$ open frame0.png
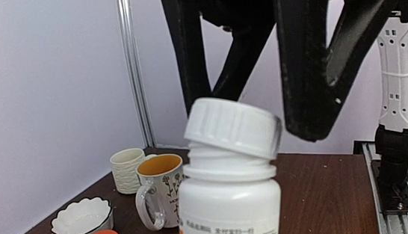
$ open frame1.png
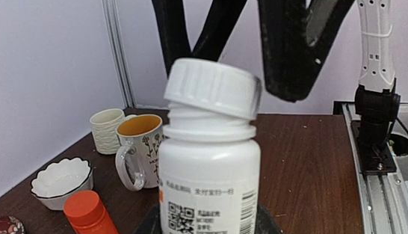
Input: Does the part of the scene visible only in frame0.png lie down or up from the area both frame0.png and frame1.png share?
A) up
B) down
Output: A
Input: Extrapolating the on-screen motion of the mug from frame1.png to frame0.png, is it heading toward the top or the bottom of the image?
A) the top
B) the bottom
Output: B
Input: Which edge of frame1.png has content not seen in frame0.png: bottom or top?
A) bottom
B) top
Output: A
